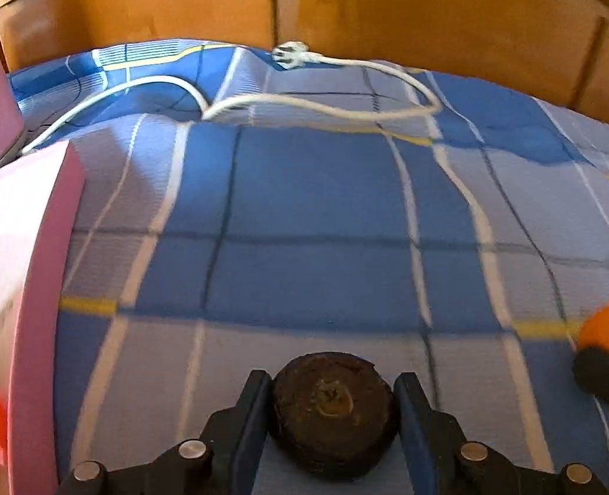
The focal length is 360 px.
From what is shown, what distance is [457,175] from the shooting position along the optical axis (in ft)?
0.700

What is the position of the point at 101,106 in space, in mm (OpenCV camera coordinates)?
(-196, -139, 291)

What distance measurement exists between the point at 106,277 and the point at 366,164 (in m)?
0.152

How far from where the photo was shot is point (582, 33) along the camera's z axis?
0.939ft

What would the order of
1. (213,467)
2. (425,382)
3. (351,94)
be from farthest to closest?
1. (351,94)
2. (425,382)
3. (213,467)

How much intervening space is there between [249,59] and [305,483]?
340 mm

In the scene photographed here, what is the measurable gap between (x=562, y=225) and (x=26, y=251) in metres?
0.293

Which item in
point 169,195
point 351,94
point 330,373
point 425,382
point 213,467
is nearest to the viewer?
point 213,467

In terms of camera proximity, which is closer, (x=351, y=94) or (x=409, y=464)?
(x=409, y=464)

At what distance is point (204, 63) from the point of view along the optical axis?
1.047ft

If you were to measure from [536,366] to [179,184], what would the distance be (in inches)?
8.12

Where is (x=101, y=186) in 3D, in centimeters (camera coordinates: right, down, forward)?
(-12.9, -4.2, 20.3)

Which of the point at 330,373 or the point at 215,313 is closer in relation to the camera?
the point at 330,373

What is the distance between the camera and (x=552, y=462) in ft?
0.312

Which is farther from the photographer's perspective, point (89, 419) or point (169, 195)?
point (169, 195)

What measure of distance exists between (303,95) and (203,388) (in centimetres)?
22.2

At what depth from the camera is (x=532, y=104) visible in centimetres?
31.2

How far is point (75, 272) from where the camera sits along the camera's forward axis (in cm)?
15.6

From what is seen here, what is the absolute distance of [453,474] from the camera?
62 millimetres

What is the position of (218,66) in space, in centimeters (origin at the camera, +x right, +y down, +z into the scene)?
(-8.5, -17.7, 31.4)

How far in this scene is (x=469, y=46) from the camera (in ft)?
1.090

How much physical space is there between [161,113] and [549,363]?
29.4 centimetres

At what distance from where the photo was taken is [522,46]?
32.0 centimetres
